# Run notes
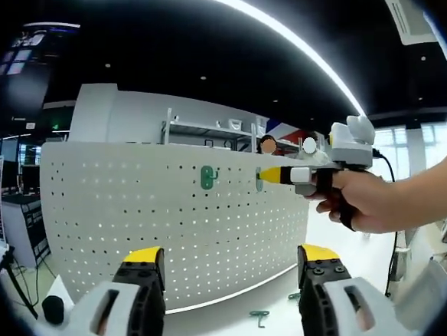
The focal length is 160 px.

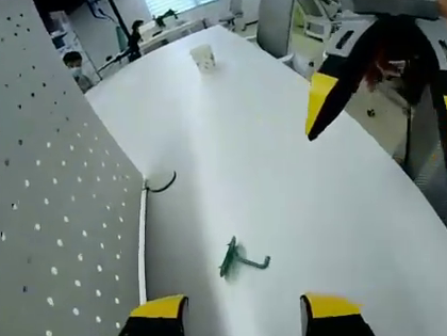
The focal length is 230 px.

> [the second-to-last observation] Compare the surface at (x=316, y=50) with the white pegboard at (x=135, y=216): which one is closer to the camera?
The white pegboard at (x=135, y=216).
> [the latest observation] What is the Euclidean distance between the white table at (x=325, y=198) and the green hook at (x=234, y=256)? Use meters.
0.122 meters.
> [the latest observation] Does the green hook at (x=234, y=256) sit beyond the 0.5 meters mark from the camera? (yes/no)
No.
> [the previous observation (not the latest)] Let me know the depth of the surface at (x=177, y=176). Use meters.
0.282 meters.
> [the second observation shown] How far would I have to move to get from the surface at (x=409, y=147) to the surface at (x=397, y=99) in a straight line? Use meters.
1.681 meters.
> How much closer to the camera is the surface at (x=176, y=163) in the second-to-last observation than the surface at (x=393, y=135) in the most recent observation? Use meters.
0.948 meters.
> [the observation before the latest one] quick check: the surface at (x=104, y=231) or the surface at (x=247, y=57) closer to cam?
The surface at (x=104, y=231).
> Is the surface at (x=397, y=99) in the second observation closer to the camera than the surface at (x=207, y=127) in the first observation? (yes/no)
Yes.
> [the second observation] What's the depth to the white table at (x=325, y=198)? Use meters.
0.237 meters.
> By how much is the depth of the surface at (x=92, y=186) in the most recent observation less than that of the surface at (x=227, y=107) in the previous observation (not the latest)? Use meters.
3.116 meters.
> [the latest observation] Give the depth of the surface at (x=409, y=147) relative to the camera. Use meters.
0.216 meters.
